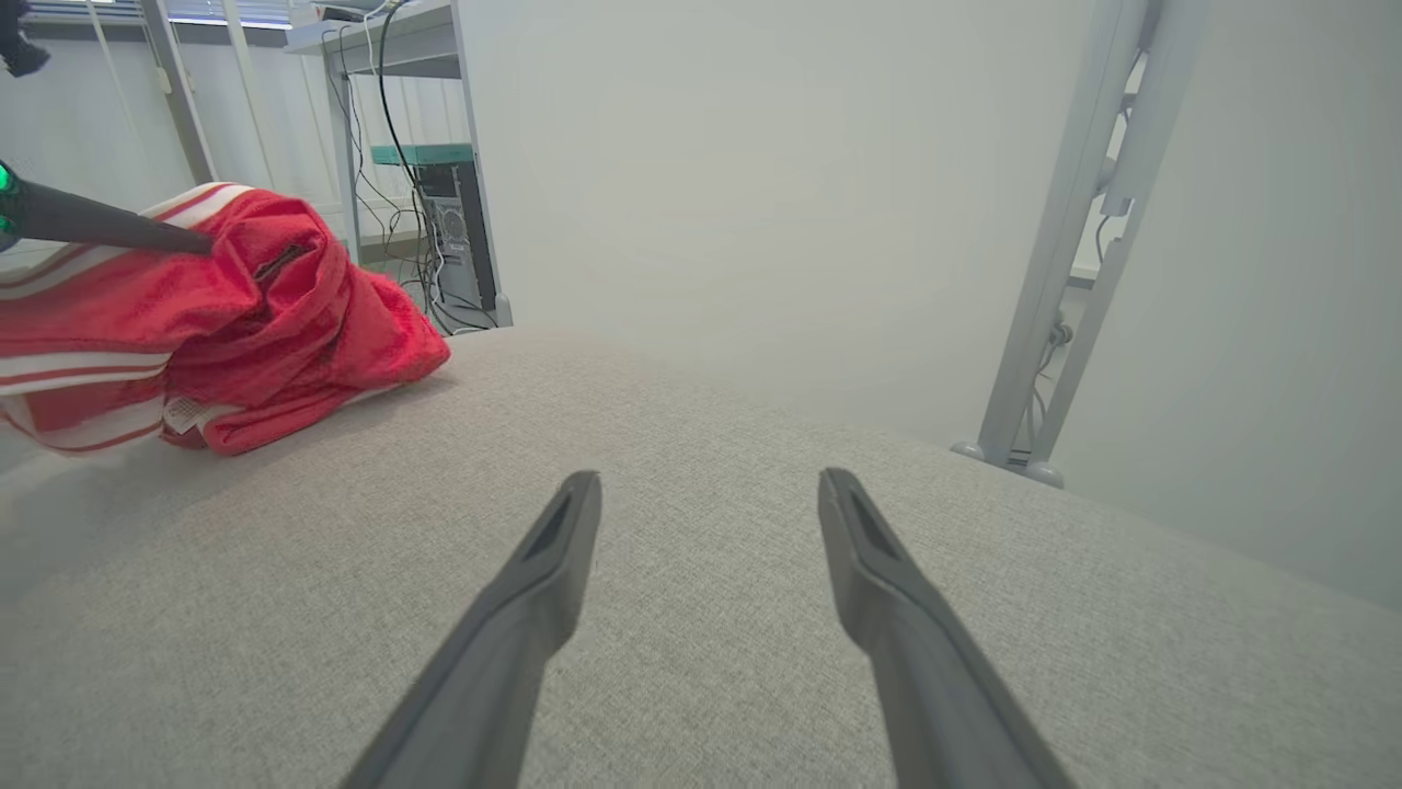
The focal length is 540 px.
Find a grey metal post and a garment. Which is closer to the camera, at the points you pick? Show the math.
Grey metal post: at (1049, 252), depth ~ 46.7 cm
Garment: at (242, 319), depth ~ 27.4 cm
Compare the depths: 27.4 < 46.7
Answer: garment
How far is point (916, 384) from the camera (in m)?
0.59
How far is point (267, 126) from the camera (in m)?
1.76
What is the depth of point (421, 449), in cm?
29.8
